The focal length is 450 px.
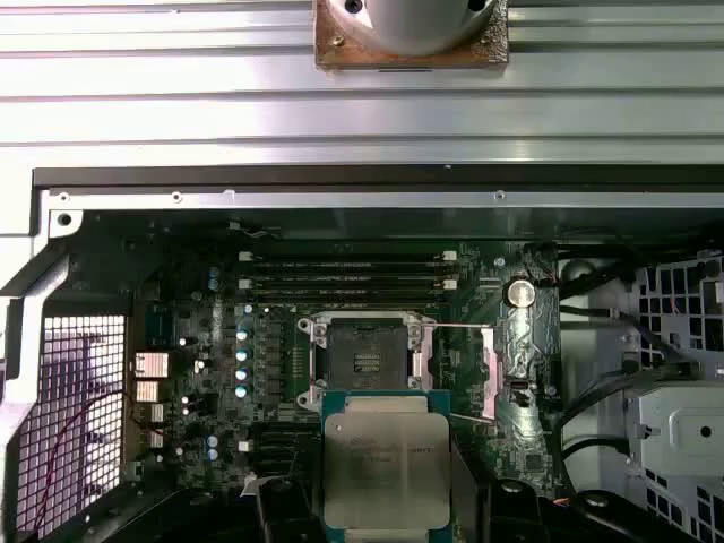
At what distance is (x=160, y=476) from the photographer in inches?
12.67

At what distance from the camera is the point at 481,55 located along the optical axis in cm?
35.6

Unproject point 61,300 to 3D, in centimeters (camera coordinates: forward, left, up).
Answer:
(23.3, 15.6, -1.3)

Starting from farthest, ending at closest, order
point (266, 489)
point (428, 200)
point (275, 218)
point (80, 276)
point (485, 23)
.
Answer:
point (485, 23) → point (275, 218) → point (80, 276) → point (428, 200) → point (266, 489)

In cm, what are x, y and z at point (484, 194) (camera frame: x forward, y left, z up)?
(18.8, -5.2, 3.5)

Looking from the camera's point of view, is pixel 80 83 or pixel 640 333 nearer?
pixel 640 333

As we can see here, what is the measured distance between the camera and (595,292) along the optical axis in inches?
13.80

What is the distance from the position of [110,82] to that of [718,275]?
0.458 meters

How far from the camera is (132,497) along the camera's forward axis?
0.978 feet

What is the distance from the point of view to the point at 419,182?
0.189 m

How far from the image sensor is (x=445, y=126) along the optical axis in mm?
359

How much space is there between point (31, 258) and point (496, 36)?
35.2 centimetres

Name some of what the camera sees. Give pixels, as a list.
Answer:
- cpu cover (494,379)

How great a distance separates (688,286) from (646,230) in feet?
0.144

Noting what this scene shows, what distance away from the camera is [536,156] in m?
0.355

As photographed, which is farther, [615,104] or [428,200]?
[615,104]

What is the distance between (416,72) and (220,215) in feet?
0.778

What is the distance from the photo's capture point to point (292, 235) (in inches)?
13.09
